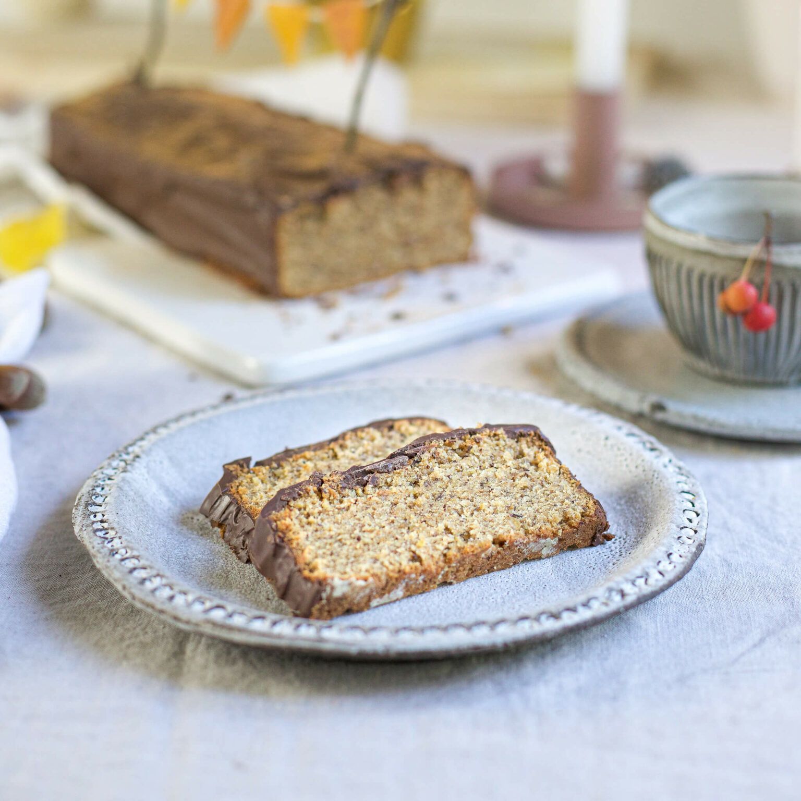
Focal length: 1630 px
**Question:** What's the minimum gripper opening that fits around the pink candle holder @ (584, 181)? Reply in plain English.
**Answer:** The estimated width of the pink candle holder @ (584, 181) is 9.1 cm.

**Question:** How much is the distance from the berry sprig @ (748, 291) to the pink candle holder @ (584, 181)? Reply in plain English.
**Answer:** The vector from the berry sprig @ (748, 291) to the pink candle holder @ (584, 181) has a length of 34.9 cm.

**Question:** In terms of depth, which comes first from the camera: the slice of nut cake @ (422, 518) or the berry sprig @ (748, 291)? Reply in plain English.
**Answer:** Of the slice of nut cake @ (422, 518) and the berry sprig @ (748, 291), the one in front from the camera's view is the slice of nut cake.

